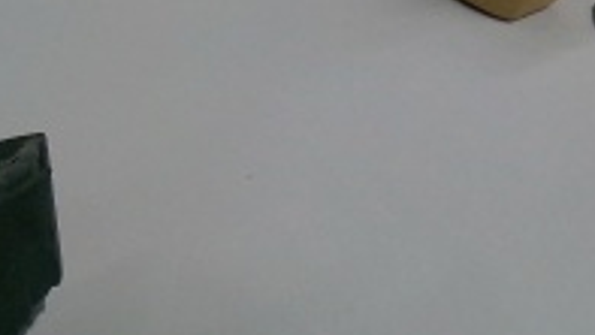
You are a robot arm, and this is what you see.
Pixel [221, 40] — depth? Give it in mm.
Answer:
291 mm.
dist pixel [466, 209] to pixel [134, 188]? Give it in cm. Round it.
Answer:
12 cm.
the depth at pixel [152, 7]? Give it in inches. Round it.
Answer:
12 in.
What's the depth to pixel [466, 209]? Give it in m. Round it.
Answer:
0.24 m.
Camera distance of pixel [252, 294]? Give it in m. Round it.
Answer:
0.20 m.
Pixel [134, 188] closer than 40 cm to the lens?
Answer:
Yes.
